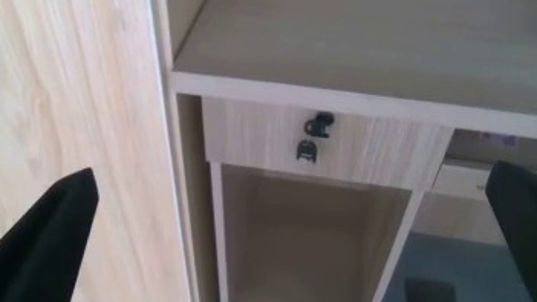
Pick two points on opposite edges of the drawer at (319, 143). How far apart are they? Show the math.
True size: about 28.1 cm
Opposite edges: (206, 129), (441, 159)
Size in the image = sqrt((441 - 206)^2 + (159 - 129)^2) = 237 px
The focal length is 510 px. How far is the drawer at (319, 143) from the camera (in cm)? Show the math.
Distance from the camera = focal length * true size / size in the image = 510 * 28.1 / 237 = 60.5 cm
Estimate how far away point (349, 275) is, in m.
1.032
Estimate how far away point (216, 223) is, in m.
0.776
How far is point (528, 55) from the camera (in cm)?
58.8
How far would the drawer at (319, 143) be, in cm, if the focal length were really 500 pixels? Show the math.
Distance from the camera = focal length * true size / size in the image = 500 * 28.1 / 237 = 59.3 cm
